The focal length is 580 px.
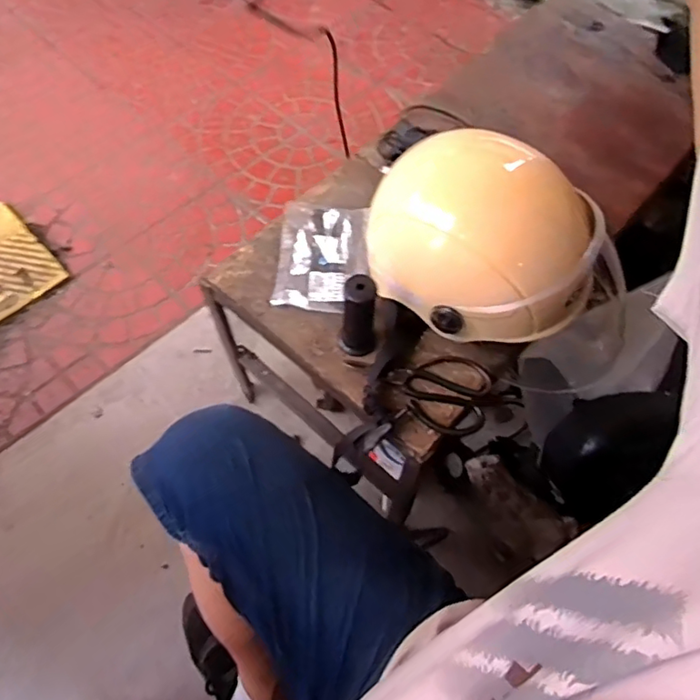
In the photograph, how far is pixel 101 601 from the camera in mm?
902

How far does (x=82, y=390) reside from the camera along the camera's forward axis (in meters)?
1.035

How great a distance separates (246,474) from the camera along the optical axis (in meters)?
0.565

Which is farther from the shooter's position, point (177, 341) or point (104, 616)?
point (177, 341)

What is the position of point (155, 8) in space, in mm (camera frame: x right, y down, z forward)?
(-537, -940, 1606)

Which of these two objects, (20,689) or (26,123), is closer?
(20,689)

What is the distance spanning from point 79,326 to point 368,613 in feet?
2.620

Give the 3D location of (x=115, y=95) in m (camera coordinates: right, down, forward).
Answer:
(-0.578, -0.625, 1.435)

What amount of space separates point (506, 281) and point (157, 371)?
700 mm

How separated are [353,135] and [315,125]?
9.3cm

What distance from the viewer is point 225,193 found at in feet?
4.166

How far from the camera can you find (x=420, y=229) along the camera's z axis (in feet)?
1.944

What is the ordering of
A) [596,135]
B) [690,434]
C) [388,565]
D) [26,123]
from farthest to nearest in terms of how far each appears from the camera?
[26,123]
[596,135]
[388,565]
[690,434]

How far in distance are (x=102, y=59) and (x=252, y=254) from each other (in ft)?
3.722

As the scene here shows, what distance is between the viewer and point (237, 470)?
0.564m

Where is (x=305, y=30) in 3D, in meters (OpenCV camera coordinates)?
(-0.125, -0.903, 1.647)

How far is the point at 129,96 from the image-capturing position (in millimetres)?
1439

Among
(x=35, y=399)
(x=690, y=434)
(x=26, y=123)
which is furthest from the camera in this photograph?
(x=26, y=123)

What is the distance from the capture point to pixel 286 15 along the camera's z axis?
1681 mm

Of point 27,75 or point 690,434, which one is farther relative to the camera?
point 27,75

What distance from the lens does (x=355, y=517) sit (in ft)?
1.967

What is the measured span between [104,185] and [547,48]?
942mm

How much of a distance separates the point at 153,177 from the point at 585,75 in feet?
2.985
